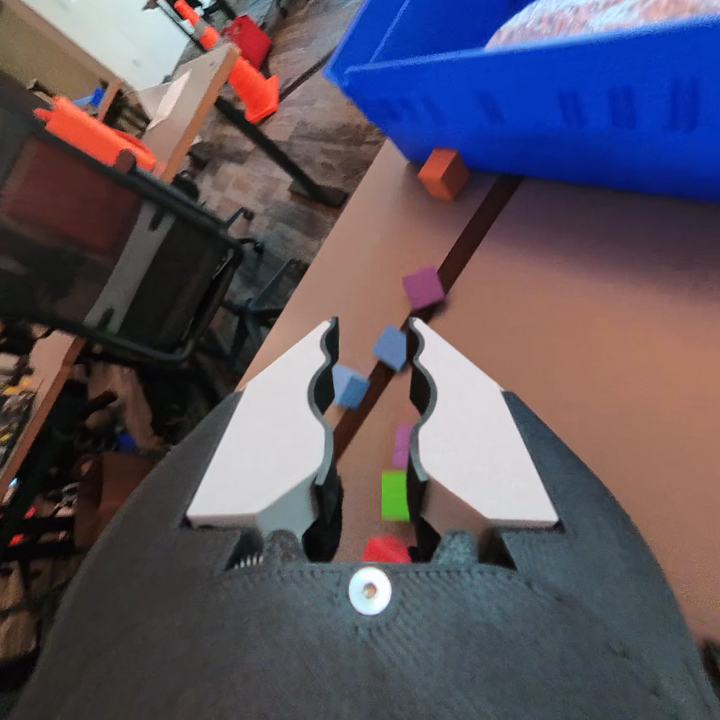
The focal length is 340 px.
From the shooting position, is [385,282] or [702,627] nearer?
[702,627]

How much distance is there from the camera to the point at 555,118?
6.72 inches

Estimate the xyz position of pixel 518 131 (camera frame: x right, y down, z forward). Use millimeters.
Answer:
(95, -137, 197)

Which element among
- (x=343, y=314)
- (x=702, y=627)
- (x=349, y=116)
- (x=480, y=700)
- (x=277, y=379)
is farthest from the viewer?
(x=349, y=116)

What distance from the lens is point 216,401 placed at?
5.924ft

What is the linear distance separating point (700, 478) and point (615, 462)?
0.03 meters

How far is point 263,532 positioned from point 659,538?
176 mm

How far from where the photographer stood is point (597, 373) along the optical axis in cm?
17.6

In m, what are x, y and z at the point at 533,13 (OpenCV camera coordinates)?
(0.103, -0.206, 0.194)

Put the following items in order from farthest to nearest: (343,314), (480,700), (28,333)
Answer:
(28,333)
(343,314)
(480,700)

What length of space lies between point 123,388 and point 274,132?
2.33 metres

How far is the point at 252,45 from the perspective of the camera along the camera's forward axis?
115.74 inches

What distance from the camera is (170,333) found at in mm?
1143

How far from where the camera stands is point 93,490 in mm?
1990

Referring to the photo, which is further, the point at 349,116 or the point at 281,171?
the point at 281,171

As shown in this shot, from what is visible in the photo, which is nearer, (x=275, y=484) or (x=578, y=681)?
(x=578, y=681)

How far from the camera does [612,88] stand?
0.14m

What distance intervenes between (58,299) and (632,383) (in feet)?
4.02

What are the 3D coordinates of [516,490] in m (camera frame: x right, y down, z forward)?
(0.032, 0.026, 0.066)

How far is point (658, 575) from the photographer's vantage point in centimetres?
5.3

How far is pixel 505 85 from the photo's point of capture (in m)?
0.17

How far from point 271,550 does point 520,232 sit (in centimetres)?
24.4

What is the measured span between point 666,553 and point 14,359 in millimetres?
6501
